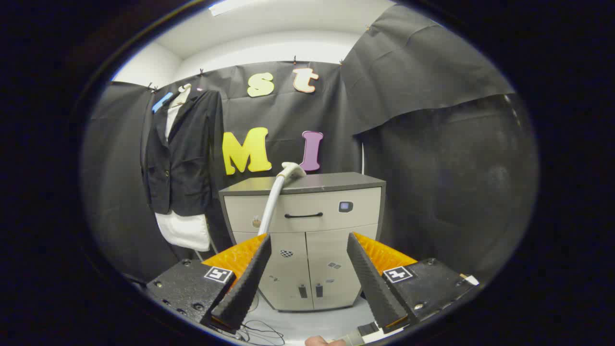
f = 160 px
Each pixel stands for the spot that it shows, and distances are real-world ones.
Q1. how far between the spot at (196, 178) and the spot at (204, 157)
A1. 9.4 cm

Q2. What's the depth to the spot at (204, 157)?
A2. 48.0 cm

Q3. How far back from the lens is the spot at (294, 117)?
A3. 95.2 cm

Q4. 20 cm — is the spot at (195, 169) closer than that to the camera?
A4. No

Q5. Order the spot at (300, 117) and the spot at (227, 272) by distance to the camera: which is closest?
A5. The spot at (227, 272)

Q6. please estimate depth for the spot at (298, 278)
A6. 48.9 cm

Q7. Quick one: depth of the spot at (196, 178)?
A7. 44.8 cm

